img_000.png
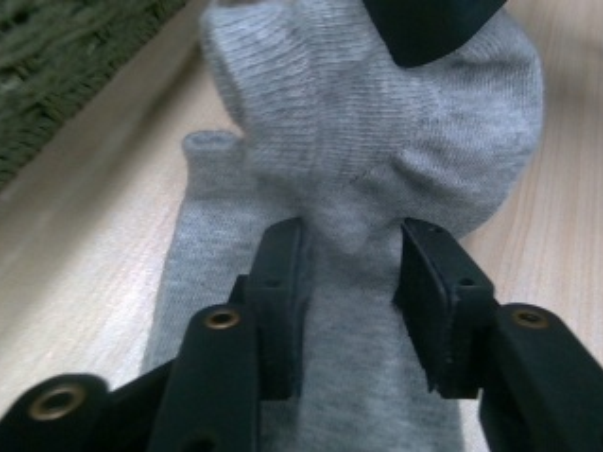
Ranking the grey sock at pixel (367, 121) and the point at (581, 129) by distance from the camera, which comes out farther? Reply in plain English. The point at (581, 129) lies farther out.
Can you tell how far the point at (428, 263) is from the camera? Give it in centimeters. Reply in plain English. It's about 7.7 centimeters away.
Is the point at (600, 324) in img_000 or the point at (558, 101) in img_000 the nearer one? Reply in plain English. the point at (600, 324) in img_000
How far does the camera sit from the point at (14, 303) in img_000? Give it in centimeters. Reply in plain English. The point at (14, 303) in img_000 sits about 9.9 centimeters away.
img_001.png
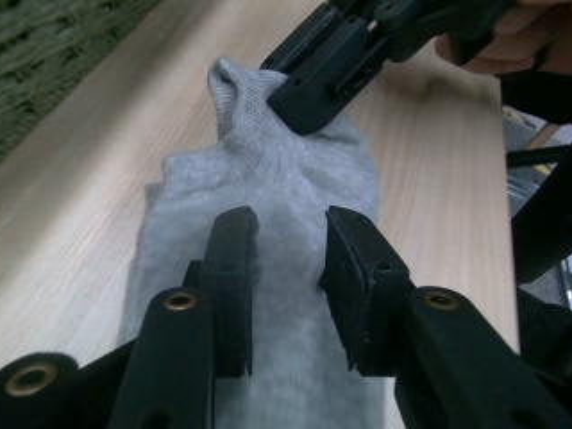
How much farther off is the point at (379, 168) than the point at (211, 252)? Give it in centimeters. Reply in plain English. by 10.6 centimeters
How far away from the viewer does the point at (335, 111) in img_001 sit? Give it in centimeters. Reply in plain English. I'd estimate 13.8 centimeters.
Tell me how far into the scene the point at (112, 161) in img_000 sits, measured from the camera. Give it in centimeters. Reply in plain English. Its depth is about 12.1 centimeters.
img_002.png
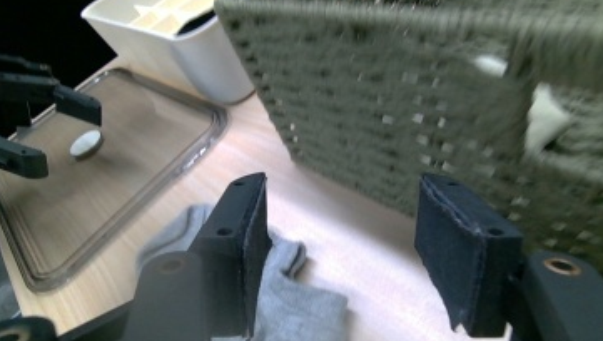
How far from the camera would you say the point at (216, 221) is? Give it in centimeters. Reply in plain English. That's 7.9 centimeters.
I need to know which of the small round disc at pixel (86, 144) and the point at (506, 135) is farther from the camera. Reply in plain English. It's the small round disc at pixel (86, 144).
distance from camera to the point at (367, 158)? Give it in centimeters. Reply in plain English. The point at (367, 158) sits about 18.6 centimeters away.
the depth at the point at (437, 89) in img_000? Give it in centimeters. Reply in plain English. I'd estimate 8.5 centimeters.
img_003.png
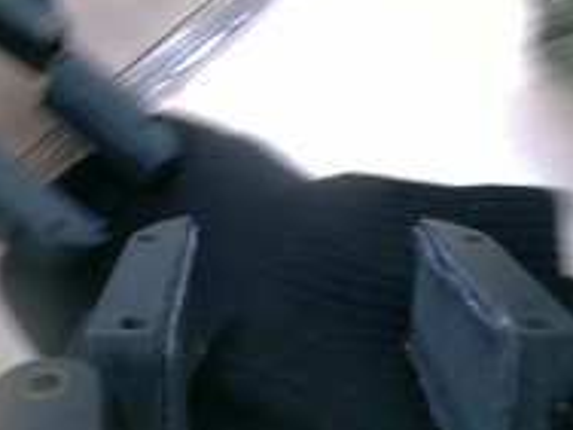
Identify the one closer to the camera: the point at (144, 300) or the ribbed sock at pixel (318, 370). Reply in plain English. The point at (144, 300) is closer.
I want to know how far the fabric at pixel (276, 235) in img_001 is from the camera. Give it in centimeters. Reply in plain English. 10.1 centimeters.
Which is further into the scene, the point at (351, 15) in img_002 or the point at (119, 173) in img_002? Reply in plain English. Looks like the point at (119, 173) in img_002.
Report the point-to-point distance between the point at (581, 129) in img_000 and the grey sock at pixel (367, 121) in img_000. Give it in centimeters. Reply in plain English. Estimated: 13.9 centimeters.
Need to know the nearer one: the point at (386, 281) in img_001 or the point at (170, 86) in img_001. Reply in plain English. The point at (386, 281) in img_001 is closer.
